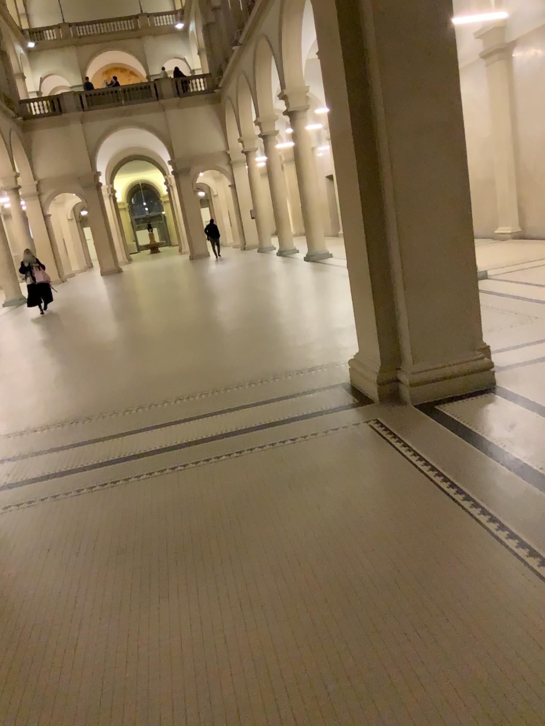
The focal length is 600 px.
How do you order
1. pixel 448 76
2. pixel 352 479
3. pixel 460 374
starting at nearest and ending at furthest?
pixel 352 479 → pixel 448 76 → pixel 460 374

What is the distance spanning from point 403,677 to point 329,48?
4080 millimetres

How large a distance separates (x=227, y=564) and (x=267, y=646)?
650 mm

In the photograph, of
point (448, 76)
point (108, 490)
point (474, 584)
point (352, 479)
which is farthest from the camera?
point (448, 76)

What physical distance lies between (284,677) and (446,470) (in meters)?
1.69

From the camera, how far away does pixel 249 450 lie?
4.30 m

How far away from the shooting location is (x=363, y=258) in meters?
4.68

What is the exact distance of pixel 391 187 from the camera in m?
4.39

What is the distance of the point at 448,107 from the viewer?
438cm

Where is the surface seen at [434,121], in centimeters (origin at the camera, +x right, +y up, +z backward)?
(117, 167, -431)

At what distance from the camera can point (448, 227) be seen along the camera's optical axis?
14.8ft

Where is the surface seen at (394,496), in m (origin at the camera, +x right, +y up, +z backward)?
(0.67, -0.77, -3.28)

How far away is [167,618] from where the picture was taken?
8.44 feet

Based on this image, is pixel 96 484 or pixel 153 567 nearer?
pixel 153 567

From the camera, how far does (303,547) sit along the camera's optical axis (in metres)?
2.95

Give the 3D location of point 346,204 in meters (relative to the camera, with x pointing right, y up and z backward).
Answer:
(0.57, 1.15, -4.58)

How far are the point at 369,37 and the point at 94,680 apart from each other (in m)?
4.10

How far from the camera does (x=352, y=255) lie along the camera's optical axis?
15.5ft

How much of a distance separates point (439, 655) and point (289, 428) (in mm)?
2556

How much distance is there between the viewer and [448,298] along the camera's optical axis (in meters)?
4.60

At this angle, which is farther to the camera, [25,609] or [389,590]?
[25,609]

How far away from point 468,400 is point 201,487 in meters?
2.10

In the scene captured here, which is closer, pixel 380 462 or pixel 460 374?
pixel 380 462
